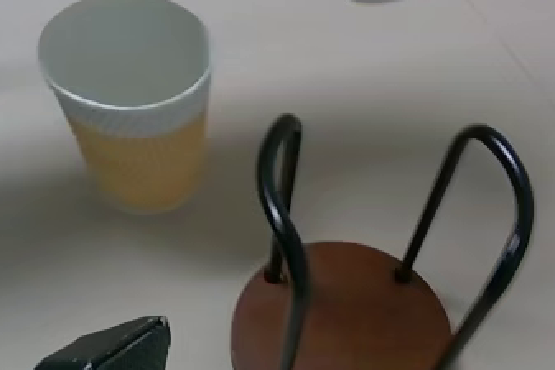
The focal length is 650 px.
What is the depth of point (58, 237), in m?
0.31
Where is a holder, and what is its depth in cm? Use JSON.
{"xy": [346, 351], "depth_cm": 30.0}
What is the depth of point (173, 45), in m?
0.30
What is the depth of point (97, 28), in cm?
29.1
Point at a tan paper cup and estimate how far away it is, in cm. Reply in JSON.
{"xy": [125, 64], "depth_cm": 30.8}
